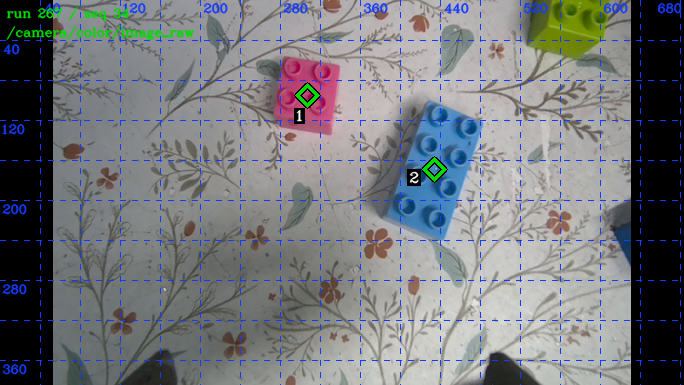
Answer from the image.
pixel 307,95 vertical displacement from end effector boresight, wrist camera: 5.8 cm up.
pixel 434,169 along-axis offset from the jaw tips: 8.6 cm.
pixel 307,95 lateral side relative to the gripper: Left.
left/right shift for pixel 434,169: 5.1 cm right.
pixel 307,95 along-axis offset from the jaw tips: 10.7 cm.
